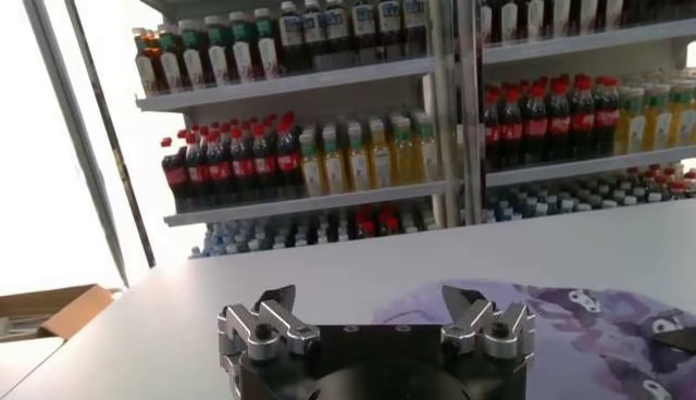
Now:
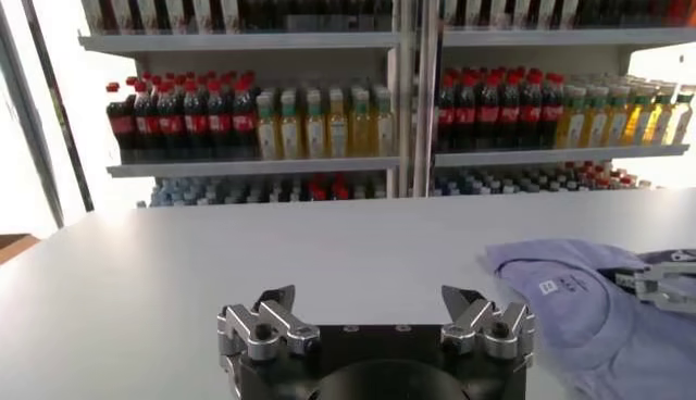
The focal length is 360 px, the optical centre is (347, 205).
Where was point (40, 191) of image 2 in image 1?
[104, 244]
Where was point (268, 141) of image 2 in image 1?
[313, 178]
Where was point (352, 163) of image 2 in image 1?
[398, 192]
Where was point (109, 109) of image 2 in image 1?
[164, 162]
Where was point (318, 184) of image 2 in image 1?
[364, 215]
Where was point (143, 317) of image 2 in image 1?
[217, 375]
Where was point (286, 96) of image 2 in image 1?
[327, 132]
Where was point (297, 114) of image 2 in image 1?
[339, 148]
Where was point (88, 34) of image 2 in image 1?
[144, 96]
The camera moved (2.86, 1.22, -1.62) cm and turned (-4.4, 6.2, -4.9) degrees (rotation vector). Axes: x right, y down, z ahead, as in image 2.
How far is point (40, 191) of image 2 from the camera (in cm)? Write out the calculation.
Same point in image 1: (104, 244)
Lens distortion: small
Without the rotation = (104, 244) rotated by (4.4, -6.2, 4.9) degrees = (42, 194)
Disparity in y = 194 - 191 = 3 px, too small to triangulate
Depth: about 176.0 cm
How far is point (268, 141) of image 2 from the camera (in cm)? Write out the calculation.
Same point in image 1: (313, 178)
Lens distortion: small
Without the rotation = (313, 178) rotated by (4.4, -6.2, 4.9) degrees = (276, 145)
Disparity in x = 276 - 268 = 8 px, too small to triangulate
Depth: about 109.9 cm
